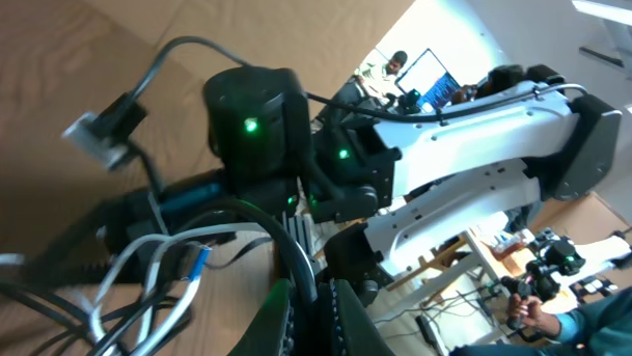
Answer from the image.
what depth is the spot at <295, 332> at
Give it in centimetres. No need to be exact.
8 cm.
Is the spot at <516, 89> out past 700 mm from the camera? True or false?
False.
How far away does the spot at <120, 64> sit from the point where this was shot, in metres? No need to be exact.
0.63 m.
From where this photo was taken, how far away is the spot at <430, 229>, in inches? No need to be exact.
14 in.
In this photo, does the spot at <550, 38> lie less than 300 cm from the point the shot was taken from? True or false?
False.
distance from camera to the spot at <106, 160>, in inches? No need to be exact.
9 in.
